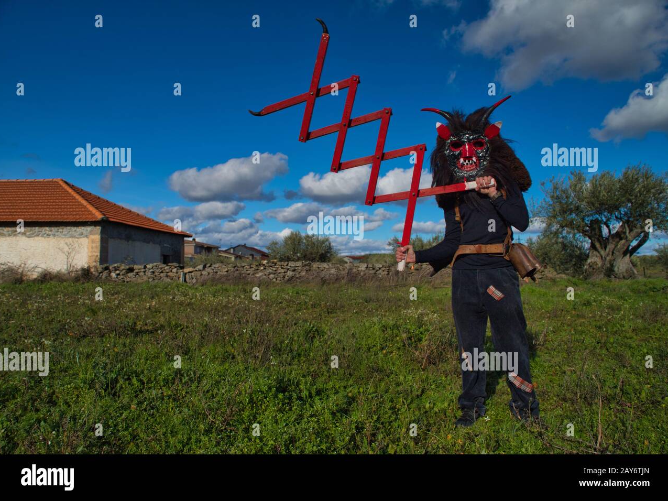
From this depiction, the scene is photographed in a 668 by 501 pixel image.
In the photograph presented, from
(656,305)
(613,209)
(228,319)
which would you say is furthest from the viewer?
(613,209)

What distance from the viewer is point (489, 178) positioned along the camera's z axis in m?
2.90

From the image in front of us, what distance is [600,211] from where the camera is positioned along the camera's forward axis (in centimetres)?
2007

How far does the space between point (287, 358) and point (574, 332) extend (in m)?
5.36

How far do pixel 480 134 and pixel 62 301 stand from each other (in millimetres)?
9782

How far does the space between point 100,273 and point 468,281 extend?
16.5 meters

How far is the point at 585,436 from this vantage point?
9.86 feet

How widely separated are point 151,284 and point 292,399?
12249mm

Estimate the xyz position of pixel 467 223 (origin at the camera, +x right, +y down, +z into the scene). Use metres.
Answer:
(1.26, -0.26, 3.38)

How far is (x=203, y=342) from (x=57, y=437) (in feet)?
7.92

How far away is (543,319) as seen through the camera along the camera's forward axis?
7643 millimetres

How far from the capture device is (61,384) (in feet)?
11.6

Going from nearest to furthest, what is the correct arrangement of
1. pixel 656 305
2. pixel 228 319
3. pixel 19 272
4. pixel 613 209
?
pixel 228 319 → pixel 656 305 → pixel 19 272 → pixel 613 209

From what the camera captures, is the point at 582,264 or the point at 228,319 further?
the point at 582,264

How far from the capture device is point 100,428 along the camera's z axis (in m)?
2.75

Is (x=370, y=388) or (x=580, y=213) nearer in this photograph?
(x=370, y=388)

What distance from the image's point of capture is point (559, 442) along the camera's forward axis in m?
2.83

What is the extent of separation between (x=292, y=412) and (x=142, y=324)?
13.6 feet

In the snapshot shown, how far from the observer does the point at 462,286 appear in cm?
333

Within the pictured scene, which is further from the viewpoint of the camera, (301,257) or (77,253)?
(301,257)

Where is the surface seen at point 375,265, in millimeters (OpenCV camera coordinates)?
(2029, 735, 17461)

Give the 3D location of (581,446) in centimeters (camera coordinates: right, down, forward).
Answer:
(189, 149, 271)

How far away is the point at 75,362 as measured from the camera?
4.11m
